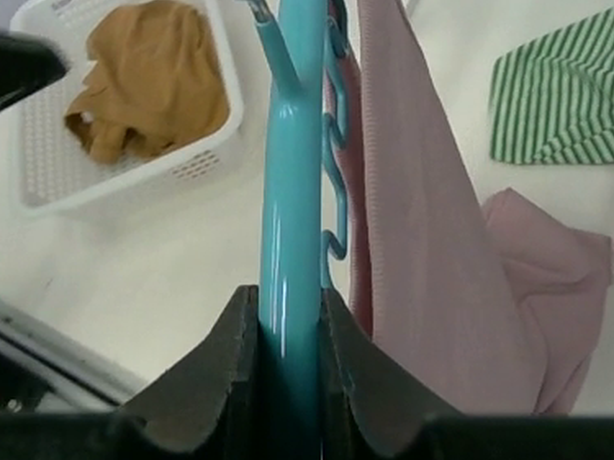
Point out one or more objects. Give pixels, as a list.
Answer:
- hanger [298,56]

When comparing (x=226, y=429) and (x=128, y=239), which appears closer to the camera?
(x=226, y=429)

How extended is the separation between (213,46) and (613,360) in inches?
20.23

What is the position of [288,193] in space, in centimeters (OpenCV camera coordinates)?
(-0.4, -0.7, 12.7)

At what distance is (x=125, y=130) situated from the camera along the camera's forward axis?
0.737 m

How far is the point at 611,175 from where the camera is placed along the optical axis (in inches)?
23.22

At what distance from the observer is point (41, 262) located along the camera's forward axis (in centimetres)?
74.2

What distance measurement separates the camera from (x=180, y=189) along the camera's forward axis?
2.328ft

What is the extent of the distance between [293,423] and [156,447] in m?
0.072

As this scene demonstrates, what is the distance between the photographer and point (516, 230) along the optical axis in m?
0.586

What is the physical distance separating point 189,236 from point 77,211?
120 millimetres

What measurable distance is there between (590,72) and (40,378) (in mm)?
634

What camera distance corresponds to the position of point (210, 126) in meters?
0.729

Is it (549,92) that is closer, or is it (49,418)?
(49,418)

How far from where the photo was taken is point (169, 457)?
0.044 metres

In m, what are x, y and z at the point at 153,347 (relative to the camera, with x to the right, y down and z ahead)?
(-0.156, 0.119, 0.648)

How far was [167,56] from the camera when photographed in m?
0.718

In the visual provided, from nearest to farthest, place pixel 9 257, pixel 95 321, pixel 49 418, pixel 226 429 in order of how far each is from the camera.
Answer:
pixel 49 418
pixel 226 429
pixel 95 321
pixel 9 257
